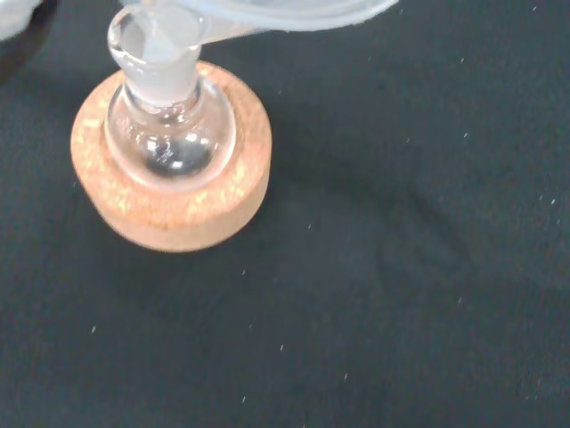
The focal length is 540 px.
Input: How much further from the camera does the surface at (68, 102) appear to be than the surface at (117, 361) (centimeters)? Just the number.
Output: 4.5
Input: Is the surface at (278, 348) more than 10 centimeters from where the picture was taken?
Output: Yes
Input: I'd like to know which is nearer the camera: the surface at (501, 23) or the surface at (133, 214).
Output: surface at (133, 214)
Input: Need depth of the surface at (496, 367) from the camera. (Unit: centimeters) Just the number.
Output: 24.3
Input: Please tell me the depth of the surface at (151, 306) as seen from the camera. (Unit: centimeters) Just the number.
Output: 23.8
